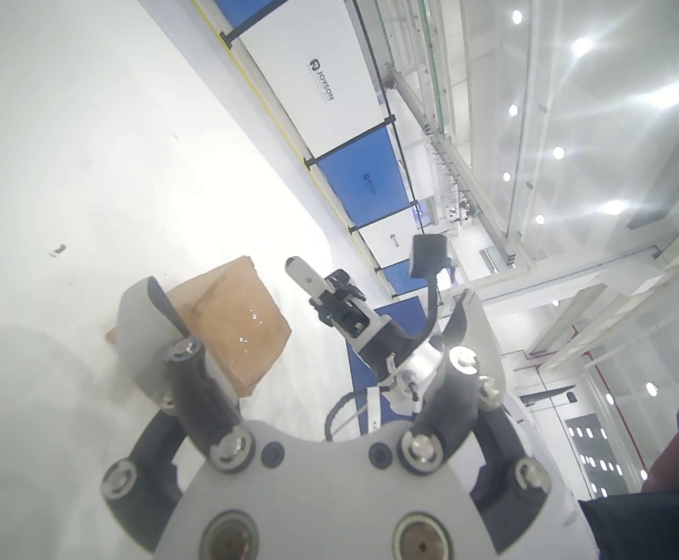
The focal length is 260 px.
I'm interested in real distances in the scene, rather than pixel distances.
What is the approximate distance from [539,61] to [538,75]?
22.1cm

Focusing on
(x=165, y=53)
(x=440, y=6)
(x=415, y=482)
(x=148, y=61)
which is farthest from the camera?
(x=440, y=6)

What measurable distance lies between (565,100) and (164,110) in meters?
5.92

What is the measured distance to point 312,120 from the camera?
2.86m

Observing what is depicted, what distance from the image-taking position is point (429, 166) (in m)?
6.41

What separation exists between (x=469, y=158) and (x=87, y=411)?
8.28 meters

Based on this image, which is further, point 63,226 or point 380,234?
point 380,234

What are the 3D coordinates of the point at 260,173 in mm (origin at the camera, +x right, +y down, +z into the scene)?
(-135, -207, 488)

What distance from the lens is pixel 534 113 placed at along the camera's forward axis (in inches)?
159.01

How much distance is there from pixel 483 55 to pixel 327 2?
166.74 inches

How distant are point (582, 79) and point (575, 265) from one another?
3.74 meters

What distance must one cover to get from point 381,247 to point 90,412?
15.788ft

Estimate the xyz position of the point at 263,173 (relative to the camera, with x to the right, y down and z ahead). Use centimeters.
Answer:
(-13.2, -21.0, 50.0)

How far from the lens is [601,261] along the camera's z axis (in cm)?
509.0

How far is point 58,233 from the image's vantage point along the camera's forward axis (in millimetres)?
159

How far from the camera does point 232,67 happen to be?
217.4cm

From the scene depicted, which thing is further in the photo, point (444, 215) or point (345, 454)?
point (444, 215)

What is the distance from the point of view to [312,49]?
90.47 inches

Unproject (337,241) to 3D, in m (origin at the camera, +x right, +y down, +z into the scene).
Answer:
(0.110, -0.534, 3.561)

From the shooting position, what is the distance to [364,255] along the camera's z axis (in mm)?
4894

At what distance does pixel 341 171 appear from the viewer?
3420 millimetres

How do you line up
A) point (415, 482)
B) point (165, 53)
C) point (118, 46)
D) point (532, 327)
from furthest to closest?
point (532, 327)
point (165, 53)
point (118, 46)
point (415, 482)

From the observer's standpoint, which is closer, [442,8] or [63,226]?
[63,226]
